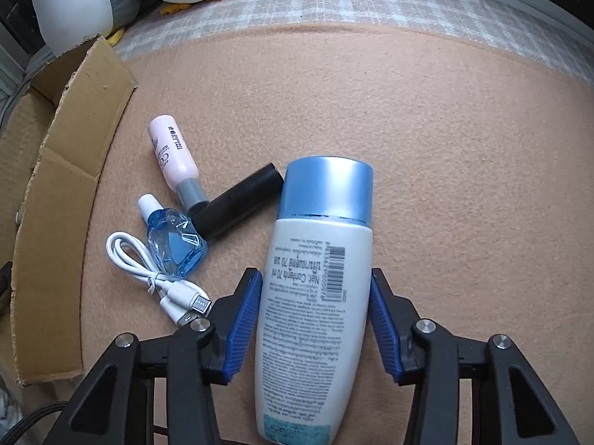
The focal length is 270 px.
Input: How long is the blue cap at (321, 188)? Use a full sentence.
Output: The actual length of the blue cap at (321, 188) is close to 1.5 inches.
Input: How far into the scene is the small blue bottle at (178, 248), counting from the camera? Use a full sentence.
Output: The z-distance from the camera to the small blue bottle at (178, 248) is 4.9 inches.
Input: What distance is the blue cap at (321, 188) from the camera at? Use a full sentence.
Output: Relative to the camera, the blue cap at (321, 188) sits at a depth of 4.2 inches.
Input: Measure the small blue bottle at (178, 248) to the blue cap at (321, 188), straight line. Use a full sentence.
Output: The blue cap at (321, 188) lies at a distance from the small blue bottle at (178, 248) of about 3.2 inches.
